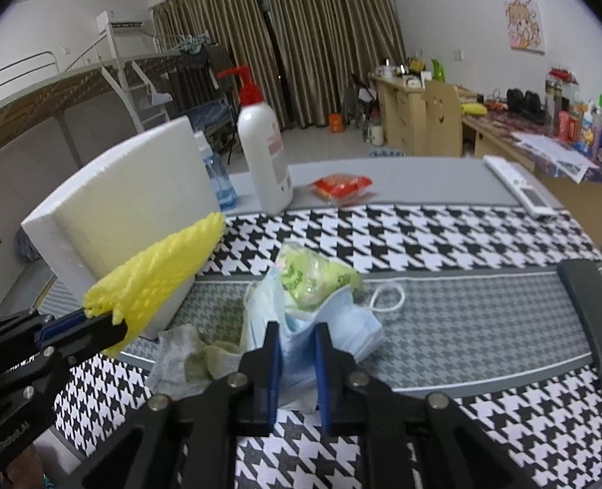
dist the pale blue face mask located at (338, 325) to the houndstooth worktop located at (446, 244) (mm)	185
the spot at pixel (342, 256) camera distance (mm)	266
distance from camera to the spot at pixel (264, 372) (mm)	82
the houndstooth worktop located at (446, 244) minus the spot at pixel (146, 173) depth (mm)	52
